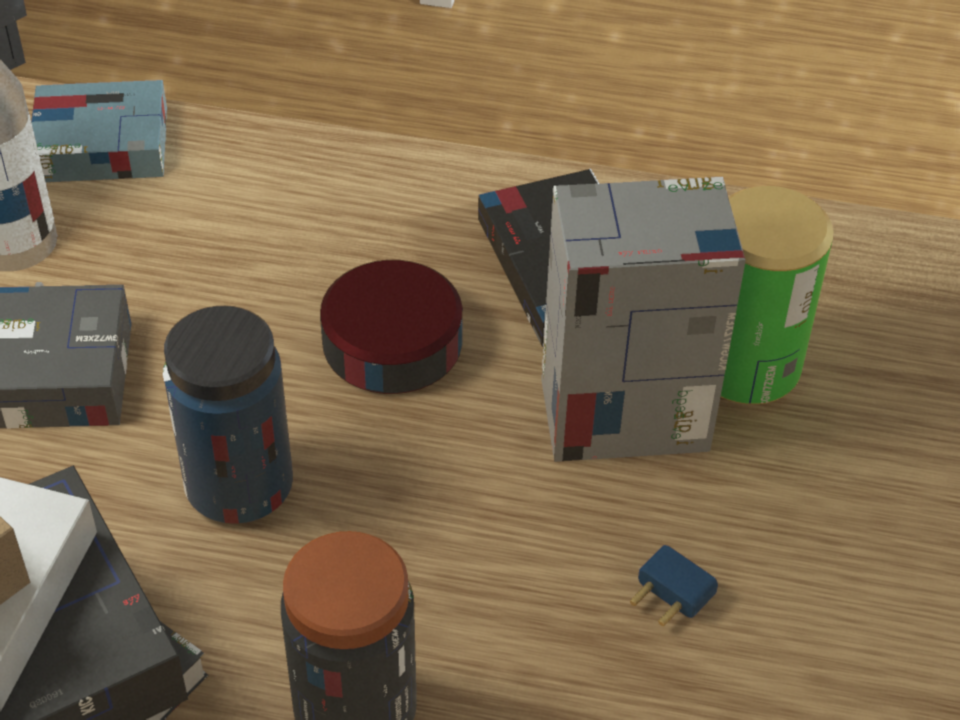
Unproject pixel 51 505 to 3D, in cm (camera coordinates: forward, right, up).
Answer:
(82.7, -20.4, -6.9)

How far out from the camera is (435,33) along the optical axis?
2550mm

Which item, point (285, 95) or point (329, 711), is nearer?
point (329, 711)

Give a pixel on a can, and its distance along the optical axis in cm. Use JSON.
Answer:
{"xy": [775, 291], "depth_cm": 95.4}

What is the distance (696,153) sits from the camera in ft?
7.83

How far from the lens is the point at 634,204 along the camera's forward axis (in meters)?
0.91

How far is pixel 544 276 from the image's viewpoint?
3.498 ft

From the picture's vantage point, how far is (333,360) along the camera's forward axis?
1030 mm

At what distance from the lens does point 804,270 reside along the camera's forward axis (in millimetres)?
946

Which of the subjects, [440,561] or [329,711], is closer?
[329,711]

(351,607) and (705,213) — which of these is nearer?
(351,607)

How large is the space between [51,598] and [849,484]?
1.480 feet

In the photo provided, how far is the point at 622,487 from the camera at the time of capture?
990 millimetres

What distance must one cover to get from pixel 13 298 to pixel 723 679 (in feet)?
1.53

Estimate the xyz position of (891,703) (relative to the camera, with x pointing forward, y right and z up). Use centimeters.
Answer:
(90.0, 21.3, -17.8)

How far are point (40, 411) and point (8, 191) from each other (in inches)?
5.61

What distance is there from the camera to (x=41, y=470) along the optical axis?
3.253ft

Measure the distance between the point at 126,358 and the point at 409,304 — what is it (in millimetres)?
173
